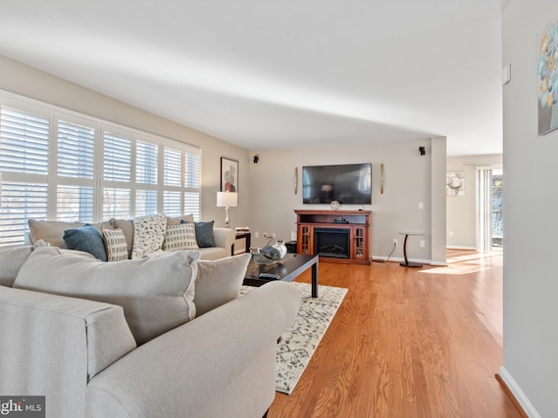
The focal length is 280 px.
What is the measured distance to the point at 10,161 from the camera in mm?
2549

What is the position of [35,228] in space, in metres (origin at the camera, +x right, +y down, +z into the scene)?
(-2.07, 0.17, 2.46)

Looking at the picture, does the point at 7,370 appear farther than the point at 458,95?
No

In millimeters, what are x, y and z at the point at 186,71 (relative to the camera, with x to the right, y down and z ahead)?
(-881, -1323, 2696)

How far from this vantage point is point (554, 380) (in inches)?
44.5

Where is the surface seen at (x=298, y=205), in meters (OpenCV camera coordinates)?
(0.44, -0.09, 6.03)

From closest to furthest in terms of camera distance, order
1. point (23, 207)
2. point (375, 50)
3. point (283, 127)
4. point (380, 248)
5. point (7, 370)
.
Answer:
point (7, 370), point (375, 50), point (23, 207), point (283, 127), point (380, 248)

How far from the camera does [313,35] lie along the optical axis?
2.07 metres

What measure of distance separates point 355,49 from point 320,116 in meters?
1.69

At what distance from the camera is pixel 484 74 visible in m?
2.57

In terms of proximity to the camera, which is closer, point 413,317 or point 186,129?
point 413,317

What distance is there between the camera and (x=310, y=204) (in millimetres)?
5861

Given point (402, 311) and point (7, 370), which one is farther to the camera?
point (402, 311)

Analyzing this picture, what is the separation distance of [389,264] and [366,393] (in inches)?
148

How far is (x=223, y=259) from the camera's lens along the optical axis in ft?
3.73

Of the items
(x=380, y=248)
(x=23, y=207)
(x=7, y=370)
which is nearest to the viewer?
(x=7, y=370)

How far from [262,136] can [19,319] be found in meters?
4.66

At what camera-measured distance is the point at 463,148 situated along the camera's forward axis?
18.7ft

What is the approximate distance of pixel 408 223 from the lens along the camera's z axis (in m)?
5.18

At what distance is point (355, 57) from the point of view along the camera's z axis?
2.35 m

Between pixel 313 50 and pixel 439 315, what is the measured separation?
2.70 m

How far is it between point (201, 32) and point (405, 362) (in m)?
2.76

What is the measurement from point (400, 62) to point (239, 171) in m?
4.17
